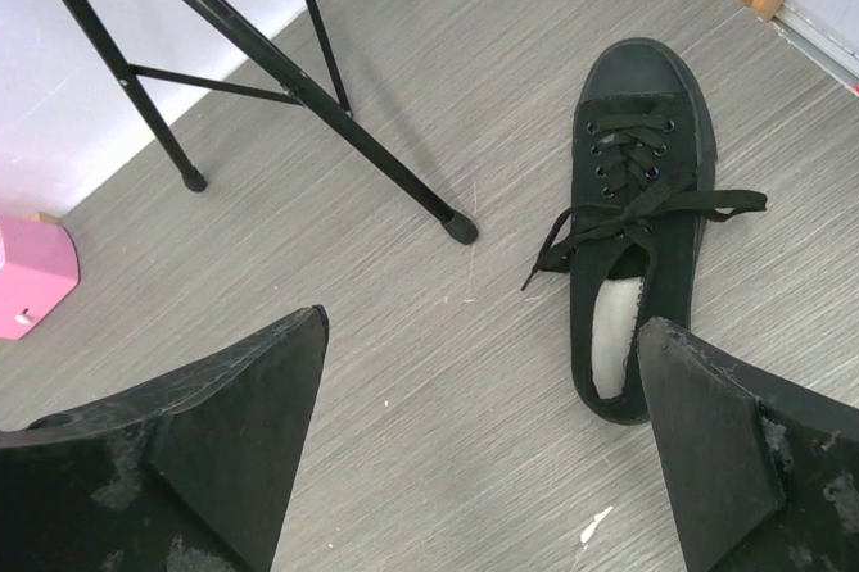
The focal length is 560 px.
1. to reach the pale insole seen at (620, 290) do the jaws go right? Return JSON.
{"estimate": true}
2. How far the fingers are from the shoe seen at (647, 200)? Report lengths in inches. A rough figure will do. Return JSON.
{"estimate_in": 7}
3. If the end effector travels 9 inches straight along where it's pointed, does it stop short of the pale insole seen at (620, 290)? Return JSON.
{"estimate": false}
